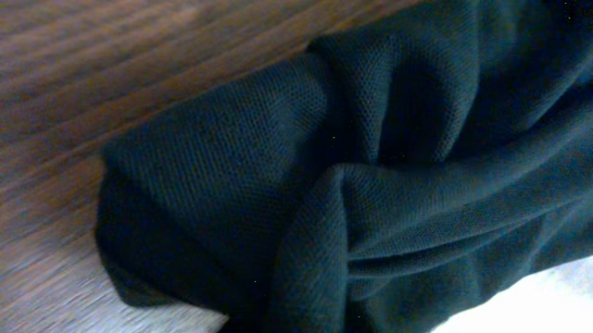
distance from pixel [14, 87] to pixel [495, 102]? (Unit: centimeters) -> About 14.3 cm, straight-line.
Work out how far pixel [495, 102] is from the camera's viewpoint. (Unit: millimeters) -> The camera is 111 mm from pixel [495, 102].
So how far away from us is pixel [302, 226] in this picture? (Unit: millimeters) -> About 75 mm from the camera.
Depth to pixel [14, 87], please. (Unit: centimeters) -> I'd estimate 6.6 cm.
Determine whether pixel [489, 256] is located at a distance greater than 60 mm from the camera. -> yes
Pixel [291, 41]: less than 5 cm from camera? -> no
